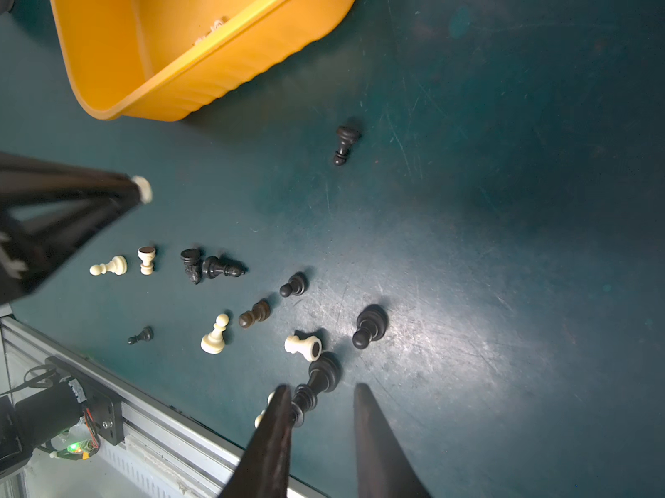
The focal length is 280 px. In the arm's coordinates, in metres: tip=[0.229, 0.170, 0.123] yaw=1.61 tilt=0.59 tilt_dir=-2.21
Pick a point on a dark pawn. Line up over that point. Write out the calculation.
Dark pawn: pixel (373, 320)
Going straight down, the gripper lands at: (392, 305)
Gap right in the picture ≈ -0.010 m
Gap up in the picture ≈ -0.009 m
Picture right, in the arm's axes = (cos(yaw), sin(yaw)) = (cos(1.61), sin(1.61)) = (-0.039, 0.999)
Picture up, in the arm's axes = (-sin(yaw), cos(yaw)) = (-0.999, -0.039)
Move = gap right × picture right + gap up × picture up = -0.010 × (-0.039, 0.999) + (-0.009) × (-0.999, -0.039) = (0.009, -0.010) m
Target = tip + move = (0.229, 0.170) + (0.009, -0.010) = (0.238, 0.160) m
Length of the move = √(0.009² + (-0.010)²) = 0.013 m
Lined up before moving (within 0.02 m)? 0.013 < 0.02, so yes
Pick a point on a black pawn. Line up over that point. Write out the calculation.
Black pawn: pixel (296, 287)
Going straight down, the gripper lands at: (392, 305)
Gap right in the picture ≈ -0.073 m
Gap up in the picture ≈ 0.005 m
Picture right, in the arm's axes = (cos(yaw), sin(yaw)) = (cos(1.61), sin(1.61)) = (-0.039, 0.999)
Picture up, in the arm's axes = (-sin(yaw), cos(yaw)) = (-0.999, -0.039)
Move = gap right × picture right + gap up × picture up = -0.073 × (-0.039, 0.999) + 0.005 × (-0.999, -0.039) = (-0.002, -0.073) m
Target = tip + move = (0.229, 0.170) + (-0.002, -0.073) = (0.227, 0.097) m
Length of the move = √((-0.002)² + (-0.073)²) = 0.073 m
Lined up before moving (within 0.02 m)? 0.073 ≥ 0.02, so no
